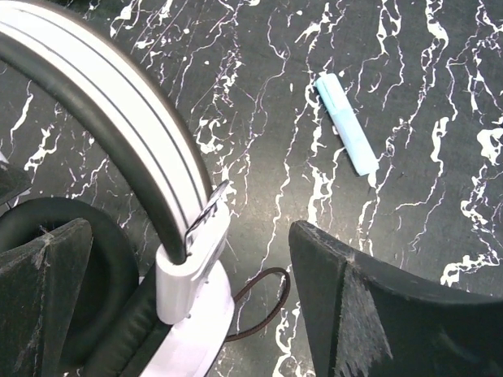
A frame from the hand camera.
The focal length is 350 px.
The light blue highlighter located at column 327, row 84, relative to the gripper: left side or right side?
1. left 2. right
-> 2.
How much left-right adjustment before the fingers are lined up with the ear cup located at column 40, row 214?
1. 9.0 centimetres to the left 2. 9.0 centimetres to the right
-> 1.
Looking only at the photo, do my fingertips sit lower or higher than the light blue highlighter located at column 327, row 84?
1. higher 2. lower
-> 2.
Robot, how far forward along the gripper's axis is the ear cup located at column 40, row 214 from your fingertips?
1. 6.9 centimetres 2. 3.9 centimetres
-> 2.
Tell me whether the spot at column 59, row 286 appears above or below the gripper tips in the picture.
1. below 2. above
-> 1.
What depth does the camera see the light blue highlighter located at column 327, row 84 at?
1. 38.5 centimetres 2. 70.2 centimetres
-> 1.
